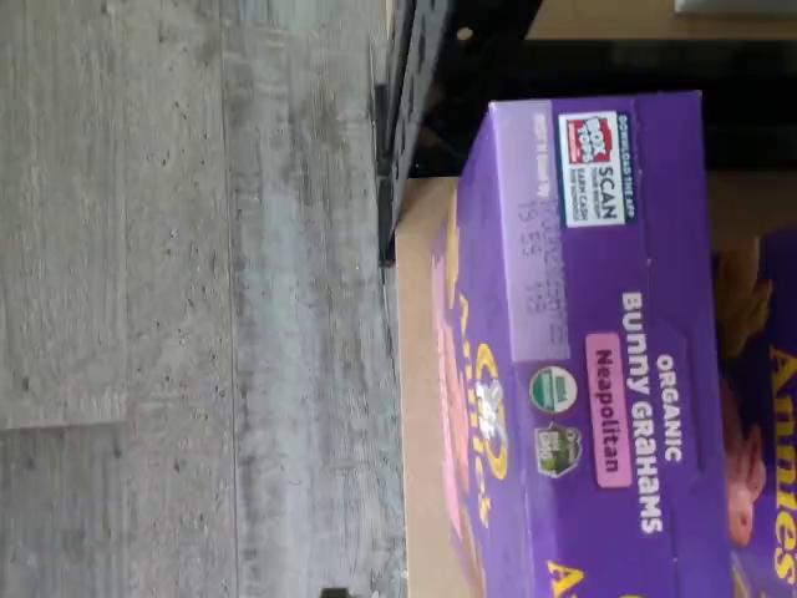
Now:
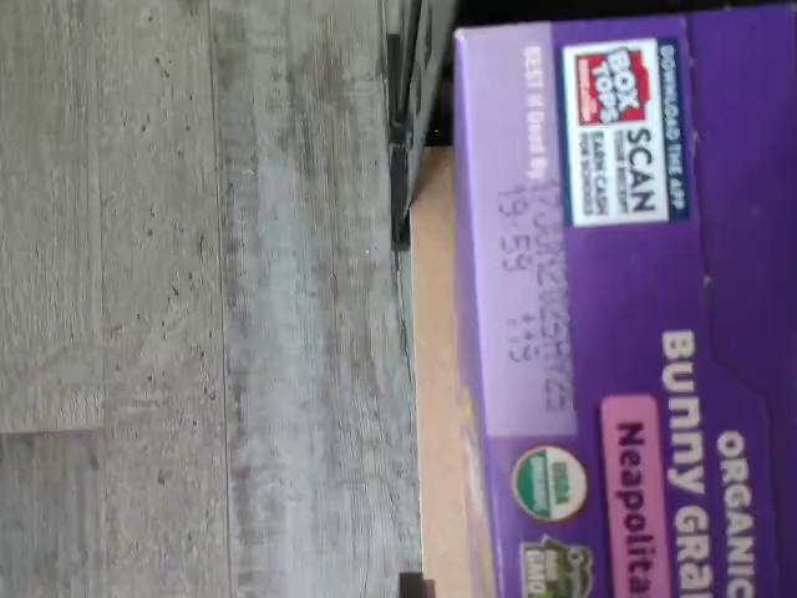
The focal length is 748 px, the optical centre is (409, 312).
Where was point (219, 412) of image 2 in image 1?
[228, 408]
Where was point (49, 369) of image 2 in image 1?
[79, 370]
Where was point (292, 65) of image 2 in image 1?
[293, 109]
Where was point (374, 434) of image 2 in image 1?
[363, 426]
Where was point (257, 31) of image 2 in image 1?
[263, 80]
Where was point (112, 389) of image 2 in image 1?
[134, 388]
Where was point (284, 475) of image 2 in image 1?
[285, 462]
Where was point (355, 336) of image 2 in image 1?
[347, 342]
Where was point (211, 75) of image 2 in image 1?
[222, 117]
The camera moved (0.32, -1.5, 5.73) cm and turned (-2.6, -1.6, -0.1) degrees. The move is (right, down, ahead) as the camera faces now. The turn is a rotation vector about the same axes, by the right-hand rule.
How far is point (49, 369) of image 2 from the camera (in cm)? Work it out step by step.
Match in image 1: (79, 370)
Lens distortion: small
Without the rotation = (79, 370) rotated by (2.6, 1.6, 0.1) degrees = (104, 335)
Disparity in x = 104 - 49 = 55 px
Pixels from centre = 104 - 409 = -305 px
Depth = (focal length * move right - pixels from centre * move ahead) / disparity = (748 * 0.32 - (-305) * 5.73) / 55 = (239.36 - (-1747.65)) / 55 = 1987.01 / 55 = 36.1 cm
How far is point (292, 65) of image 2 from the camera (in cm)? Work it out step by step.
Match in image 1: (293, 109)
Lens distortion: small
Without the rotation = (293, 109) rotated by (2.6, 1.6, 0.1) degrees = (313, 73)
Disparity in x = 313 - 292 = 21 px
Pixels from centre = 313 - 409 = -96 px
Depth = (focal length * move right - pixels from centre * move ahead) / disparity = (748 * 0.32 - (-96) * 5.73) / 21 = (239.36 - (-550.08)) / 21 = 789.44 / 21 = 37.6 cm
